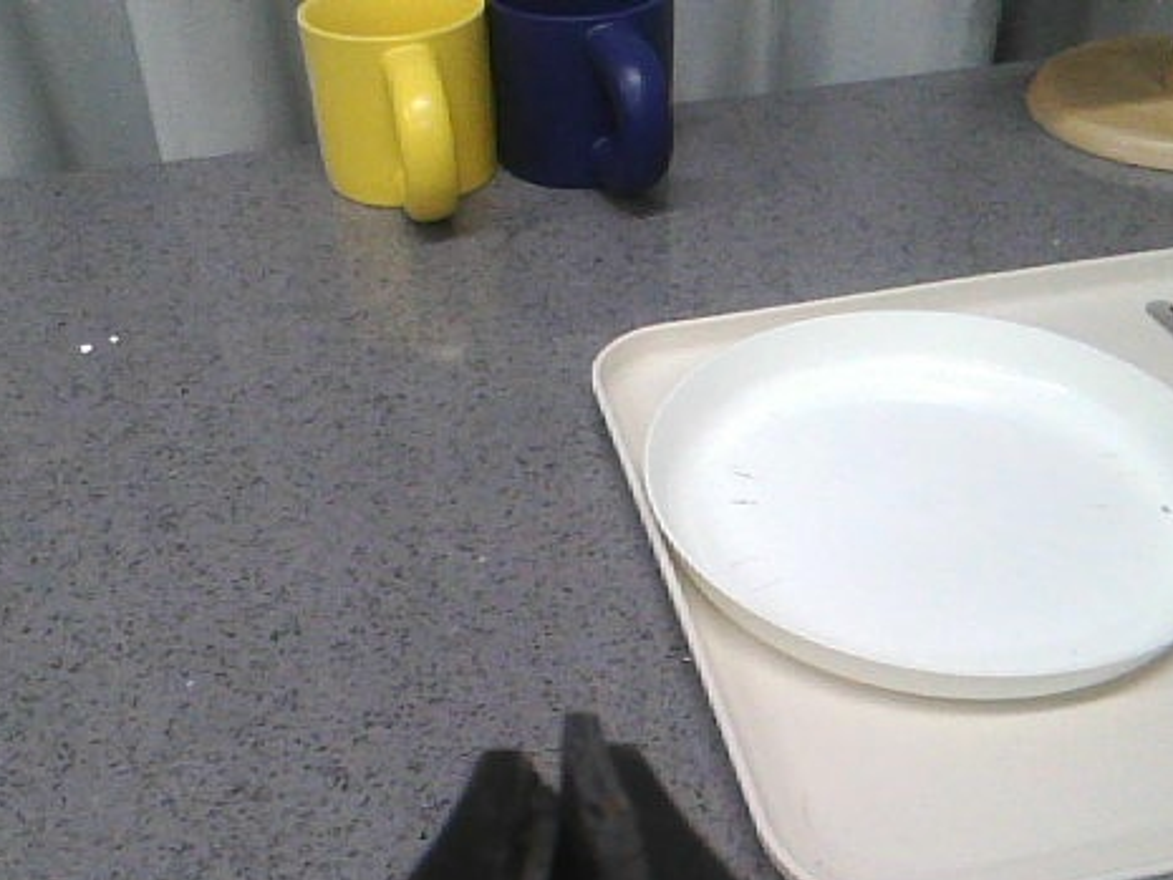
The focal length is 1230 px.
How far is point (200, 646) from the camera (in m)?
0.376
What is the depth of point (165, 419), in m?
0.470
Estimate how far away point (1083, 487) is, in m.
0.406
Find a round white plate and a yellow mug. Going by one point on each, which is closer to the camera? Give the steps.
Round white plate: at (947, 505), depth ≈ 40.4 cm
Yellow mug: at (397, 69), depth ≈ 53.7 cm
Comparison: 40.4 < 53.7
Answer: round white plate
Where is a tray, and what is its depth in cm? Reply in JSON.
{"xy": [914, 813], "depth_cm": 31.8}
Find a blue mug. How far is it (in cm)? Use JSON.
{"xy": [578, 64], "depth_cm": 55.7}
